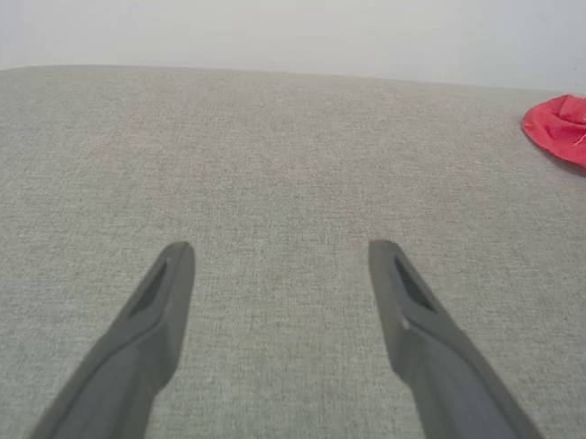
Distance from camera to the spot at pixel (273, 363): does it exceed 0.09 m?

Yes

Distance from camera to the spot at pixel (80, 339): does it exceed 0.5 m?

No

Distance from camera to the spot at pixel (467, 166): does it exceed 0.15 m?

Yes

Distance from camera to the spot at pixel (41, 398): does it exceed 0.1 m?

Yes

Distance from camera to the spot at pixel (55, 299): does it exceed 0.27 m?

No

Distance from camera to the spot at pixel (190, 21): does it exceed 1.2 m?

No

